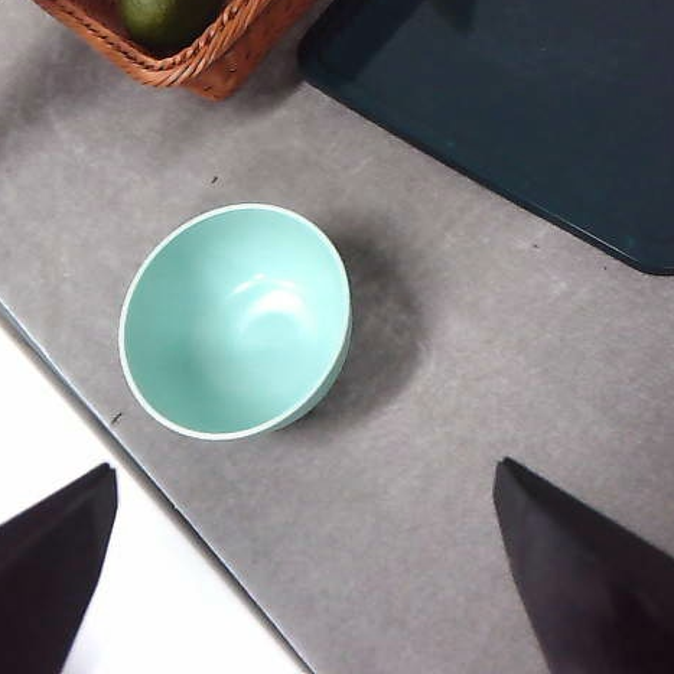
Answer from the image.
- To place the teal bowl at (x=235, y=321) at the horizontal centre of the image, should we move it left or right?
- Right
- Must the avocado go left or right to be in the horizontal centre of the picture?
- Right
- Down or up in the image: which way moves the gripper away from the avocado?
- Down
- Up or down in the image: which way must the avocado move to reach the teal bowl at (x=235, y=321)?
- Down
